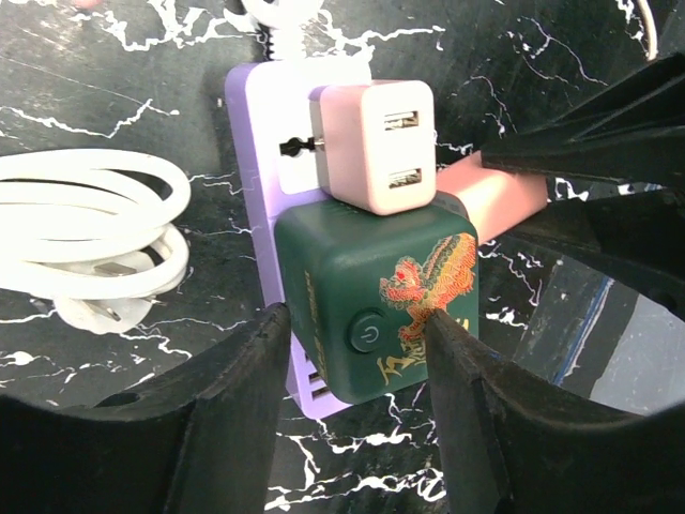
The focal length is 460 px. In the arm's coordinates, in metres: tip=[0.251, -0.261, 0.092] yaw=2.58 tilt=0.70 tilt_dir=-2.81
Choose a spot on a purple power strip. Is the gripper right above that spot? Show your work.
Purple power strip: pixel (271, 86)
Where the gripper would land: (354, 316)
Gap right in the image ≈ -0.009 m
Gap up in the image ≈ 0.070 m
Image right, in the arm's axes = (cos(yaw), sin(yaw)) = (cos(2.58), sin(2.58)) = (-0.846, 0.533)
Image up, in the arm's axes = (-sin(yaw), cos(yaw)) = (-0.533, -0.846)
Move = gap right · image right + gap up · image up = -0.009 · (-0.846, 0.533) + 0.070 · (-0.533, -0.846) = (-0.030, -0.064) m
Goal = tip + move = (0.251, -0.261) + (-0.030, -0.064) = (0.221, -0.325) m
Distance to move = √((-0.030)² + (-0.064)²) = 0.071 m
Lined up (within 0.02 m)? 0.071 ≥ 0.02, so no
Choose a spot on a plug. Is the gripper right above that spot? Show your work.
Plug: pixel (375, 136)
Where the gripper would land: (354, 316)
Gap right in the image ≈ 0.009 m
Gap up in the image ≈ 0.055 m
Image right, in the arm's axes = (cos(yaw), sin(yaw)) = (cos(2.58), sin(2.58)) = (-0.846, 0.533)
Image up, in the arm's axes = (-sin(yaw), cos(yaw)) = (-0.533, -0.846)
Move = gap right · image right + gap up · image up = 0.009 · (-0.846, 0.533) + 0.055 · (-0.533, -0.846) = (-0.037, -0.042) m
Goal = tip + move = (0.251, -0.261) + (-0.037, -0.042) = (0.214, -0.303) m
Distance to move = √((-0.037)² + (-0.042)²) = 0.056 m
Lined up (within 0.02 m)? 0.056 ≥ 0.02, so no
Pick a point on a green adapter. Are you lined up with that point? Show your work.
Green adapter: pixel (375, 270)
Where the gripper would land: (354, 316)
Gap right in the image ≈ 0.002 m
Gap up in the image ≈ 0.019 m
Image right, in the arm's axes = (cos(yaw), sin(yaw)) = (cos(2.58), sin(2.58)) = (-0.846, 0.533)
Image up, in the arm's axes = (-sin(yaw), cos(yaw)) = (-0.533, -0.846)
Move = gap right · image right + gap up · image up = 0.002 · (-0.846, 0.533) + 0.019 · (-0.533, -0.846) = (-0.012, -0.015) m
Goal = tip + move = (0.251, -0.261) + (-0.012, -0.015) = (0.239, -0.276) m
Distance to move = √((-0.012)² + (-0.015)²) = 0.019 m
Lined up (within 0.02 m)? 0.019 < 0.02, so yes
